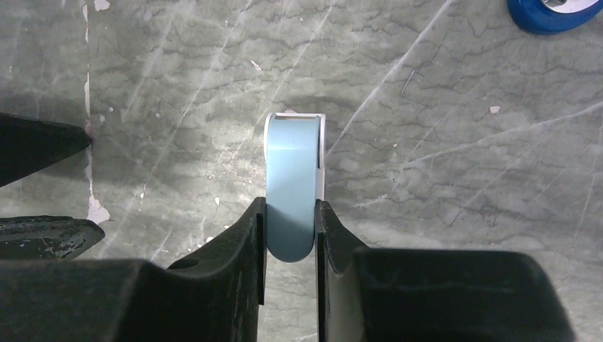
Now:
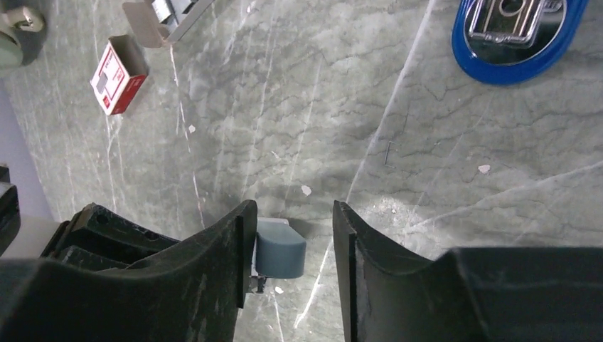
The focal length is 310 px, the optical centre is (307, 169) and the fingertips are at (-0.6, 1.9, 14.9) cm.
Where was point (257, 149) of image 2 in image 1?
[227, 55]
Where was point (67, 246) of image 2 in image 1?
out of view
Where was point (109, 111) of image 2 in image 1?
out of view
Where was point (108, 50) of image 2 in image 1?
out of view
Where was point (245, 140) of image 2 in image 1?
[209, 38]
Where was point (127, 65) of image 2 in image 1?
out of view
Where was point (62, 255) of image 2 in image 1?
out of view
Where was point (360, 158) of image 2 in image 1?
[374, 84]
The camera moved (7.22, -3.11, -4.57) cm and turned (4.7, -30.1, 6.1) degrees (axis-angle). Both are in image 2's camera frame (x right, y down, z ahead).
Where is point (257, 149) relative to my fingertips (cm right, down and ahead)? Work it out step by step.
Match in image 1: (227, 55)
Lens distortion: small
Without the rotation = (227, 55) rotated by (-4.7, 30.1, -6.1) degrees = (383, 84)
Disparity in x = 383 - 257 = 126 px
Pixels from centre = 383 - 307 = 76 px
Depth = (focal length * move right - pixels from centre * move ahead) / disparity = (310 * 7.22 - 76 * (-4.57)) / 126 = (2238.2 - (-347.32)) / 126 = 2585.52 / 126 = 20.5 cm
Right of the camera = (x - centre x) * depth / focal length = (257 - 307) * 20.5 / 310 = -3.3 cm
Down from the camera = (y - centre y) * depth / focal length = (149 - 169) * 20.5 / 310 = -1.3 cm
Offset = (right, down, depth) - fingertips = (-3.3, -1.3, 20.5) - (-0.6, 1.9, 14.9) = (-2.7, -3.2, 5.6) cm
Between the fingers? no
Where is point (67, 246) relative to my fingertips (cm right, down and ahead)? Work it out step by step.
Match in image 1: out of view, so can't triangulate
Depth by eye: about 18.7 cm
Right of the camera: about -14.7 cm
Down from the camera: about 4.7 cm
Offset = (right, down, depth) - fingertips = (-14.7, 4.7, 18.7) - (-0.6, 1.9, 14.9) = (-14.1, 2.8, 3.8) cm
Between the fingers? no
